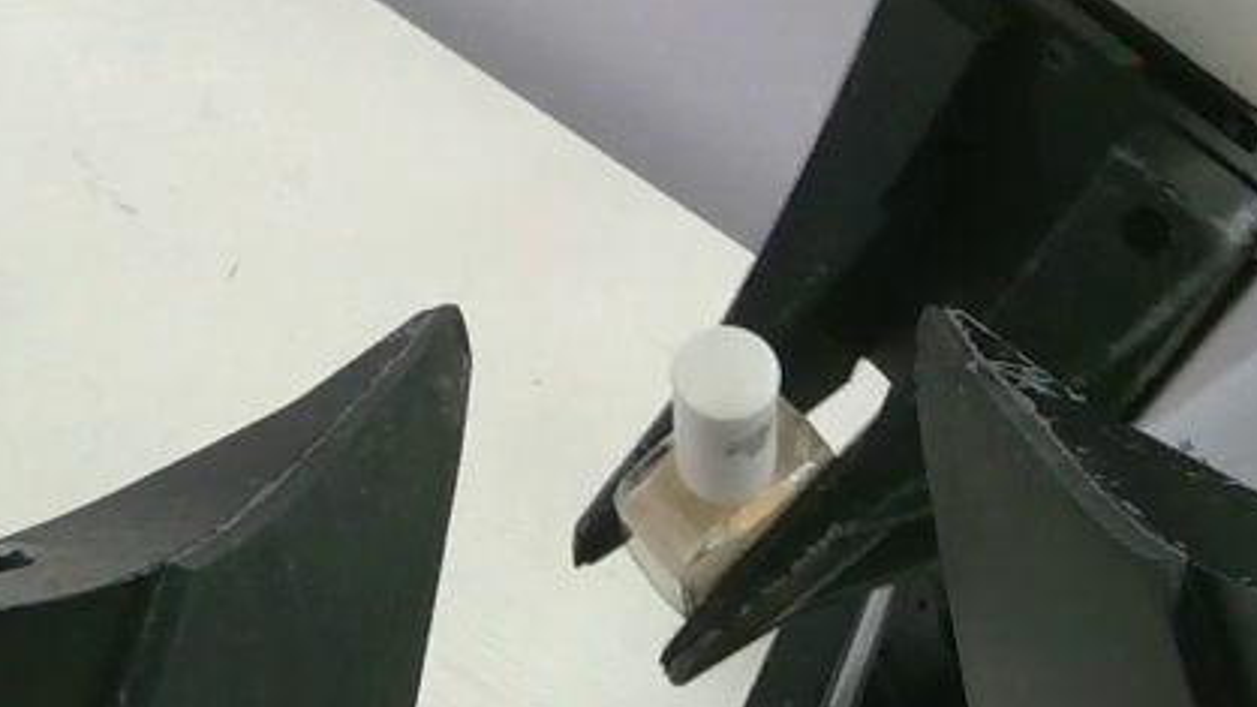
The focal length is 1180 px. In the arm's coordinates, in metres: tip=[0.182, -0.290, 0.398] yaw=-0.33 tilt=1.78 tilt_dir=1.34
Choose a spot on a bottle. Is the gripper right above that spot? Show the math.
Bottle: at (705, 506)
Where the gripper would land: below the image
Offset right in the image ≈ 0.022 m
Offset up in the image ≈ 0.015 m
Image right, in the arm's axes = (cos(yaw), sin(yaw)) = (cos(-0.33), sin(-0.33)) = (0.946, -0.324)
Image up, in the arm's axes = (-sin(yaw), cos(yaw)) = (0.324, 0.946)
Move = offset right * image right + offset up * image up = 0.022 * (0.946, -0.324) + 0.015 * (0.324, 0.946) = (0.026, 0.007) m
New position = tip + move = (0.182, -0.290) + (0.026, 0.007) = (0.208, -0.283) m
Distance to move = sqrt(0.026^2 + 0.007^2) = 0.027 m
Lined up (within 0.02 m)? 0.027 >= 0.02, so no
